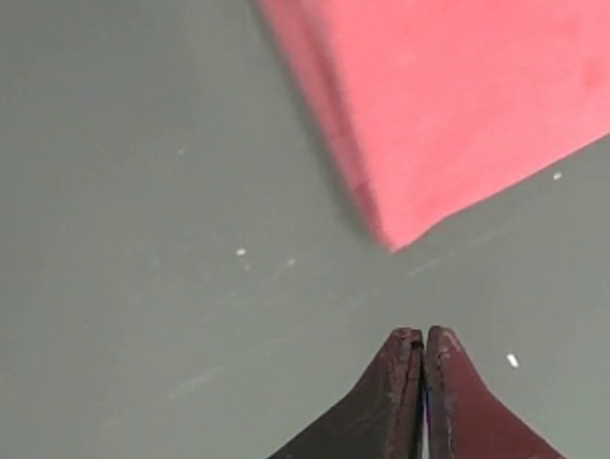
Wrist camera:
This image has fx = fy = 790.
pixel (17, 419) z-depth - 30.8 centimetres
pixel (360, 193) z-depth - 32.6 centimetres
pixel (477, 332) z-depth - 35.8 centimetres
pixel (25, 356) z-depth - 30.4 centimetres
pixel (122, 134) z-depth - 29.6 centimetres
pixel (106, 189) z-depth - 29.9 centimetres
